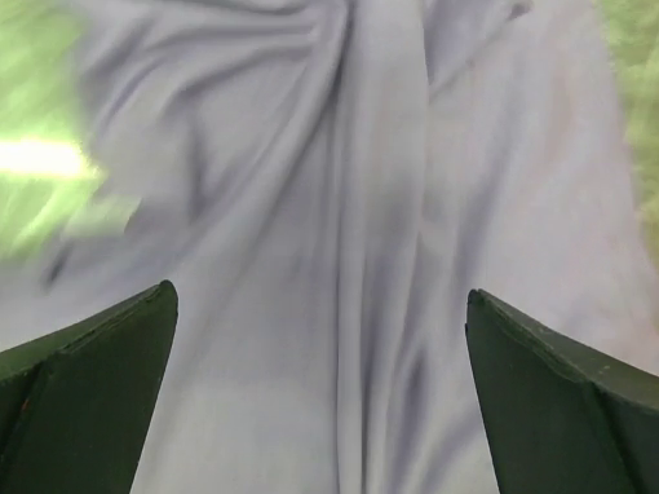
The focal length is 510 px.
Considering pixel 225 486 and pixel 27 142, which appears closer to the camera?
pixel 27 142

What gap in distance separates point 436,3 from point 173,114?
164mm

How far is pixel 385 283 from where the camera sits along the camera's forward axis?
0.991ft

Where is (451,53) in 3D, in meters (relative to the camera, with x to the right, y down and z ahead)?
(0.073, -0.115, 0.298)

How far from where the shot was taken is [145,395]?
0.419 feet

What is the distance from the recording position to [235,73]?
0.26 meters

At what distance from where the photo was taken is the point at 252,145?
27.0 cm

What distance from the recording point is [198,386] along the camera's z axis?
27.6 cm

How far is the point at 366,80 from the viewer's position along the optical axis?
28.4 centimetres

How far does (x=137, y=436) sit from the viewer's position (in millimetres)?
124

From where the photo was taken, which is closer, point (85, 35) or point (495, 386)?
point (495, 386)

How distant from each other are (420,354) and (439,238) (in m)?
0.07

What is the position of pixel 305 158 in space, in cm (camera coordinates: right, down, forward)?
(-1.3, -4.9, 27.9)

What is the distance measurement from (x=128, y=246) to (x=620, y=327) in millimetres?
337

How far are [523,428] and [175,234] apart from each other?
206 millimetres

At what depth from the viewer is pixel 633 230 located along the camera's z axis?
1.169 ft

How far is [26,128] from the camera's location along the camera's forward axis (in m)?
0.24

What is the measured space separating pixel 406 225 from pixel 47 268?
19.3 cm

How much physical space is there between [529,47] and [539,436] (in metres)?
0.29

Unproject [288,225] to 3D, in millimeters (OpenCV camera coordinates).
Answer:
(-22, -12, 281)

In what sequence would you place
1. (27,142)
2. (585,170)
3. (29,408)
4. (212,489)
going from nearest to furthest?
(29,408)
(27,142)
(212,489)
(585,170)

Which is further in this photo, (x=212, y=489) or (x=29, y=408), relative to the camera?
(x=212, y=489)

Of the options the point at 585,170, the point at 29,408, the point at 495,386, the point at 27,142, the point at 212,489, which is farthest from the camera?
the point at 585,170
